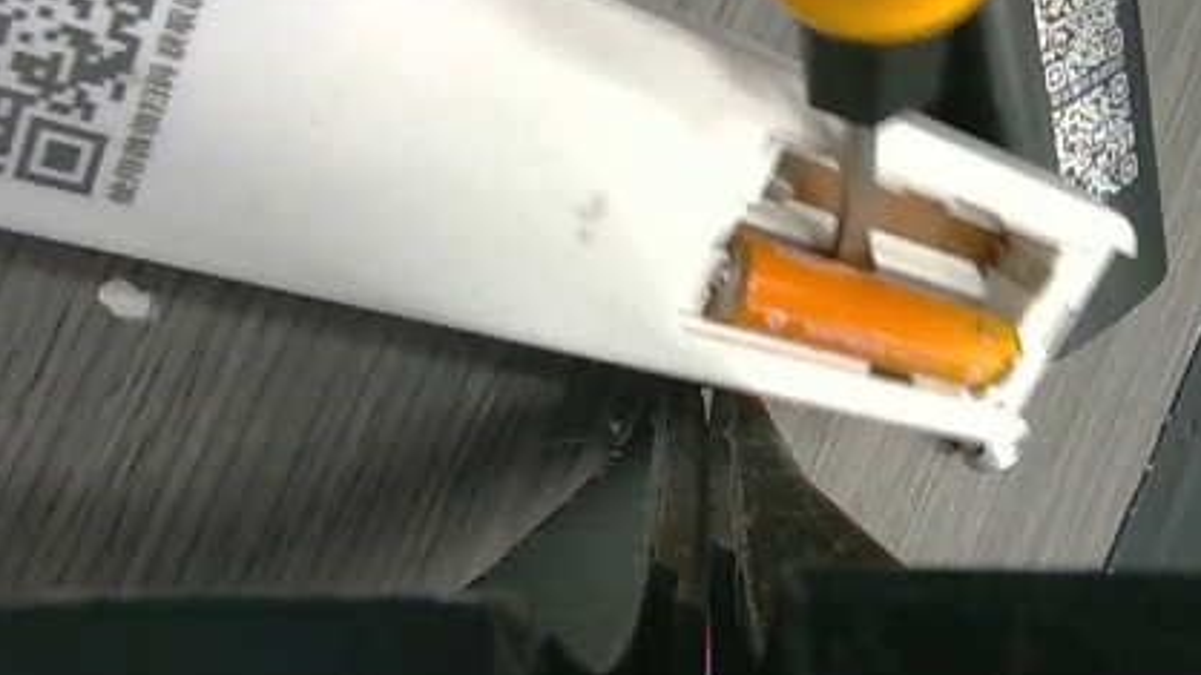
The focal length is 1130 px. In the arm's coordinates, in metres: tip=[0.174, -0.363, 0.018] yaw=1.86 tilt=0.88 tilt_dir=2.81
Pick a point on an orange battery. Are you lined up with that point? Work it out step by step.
Orange battery: pixel (791, 294)
Going straight down, the gripper lands at: (678, 392)
Error right in the picture ~ -0.008 m, ignoring height (the point only appears right of the landing spot because of the viewpoint)
Error up in the picture ~ 0.021 m
Picture right, in the arm's axes = (cos(yaw), sin(yaw)) = (cos(1.86), sin(1.86)) = (-0.285, 0.958)
Picture up, in the arm's axes = (-sin(yaw), cos(yaw)) = (-0.958, -0.285)
Move = error right * picture right + error up * picture up = -0.008 * (-0.285, 0.958) + 0.021 * (-0.958, -0.285) = (-0.018, -0.014) m
New position = tip + move = (0.174, -0.363) + (-0.018, -0.014) = (0.156, -0.377) m
Length of the move = sqrt((-0.018)**2 + (-0.014)**2) = 0.023 m
Lined up (within 0.02 m)? 0.023 >= 0.02, so no
